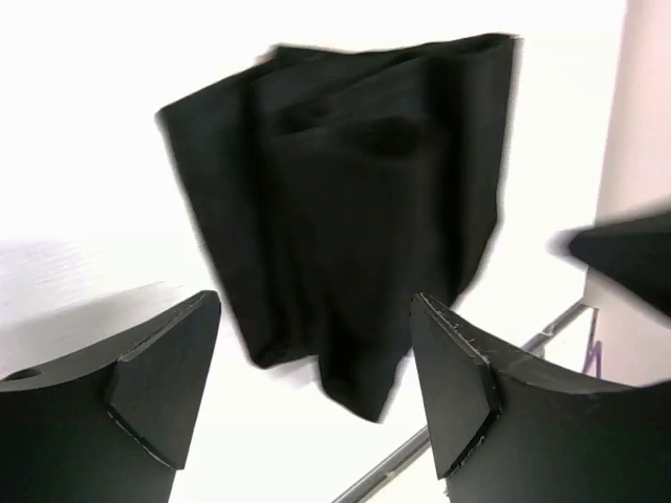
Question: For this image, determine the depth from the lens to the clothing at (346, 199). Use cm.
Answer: about 22.3 cm

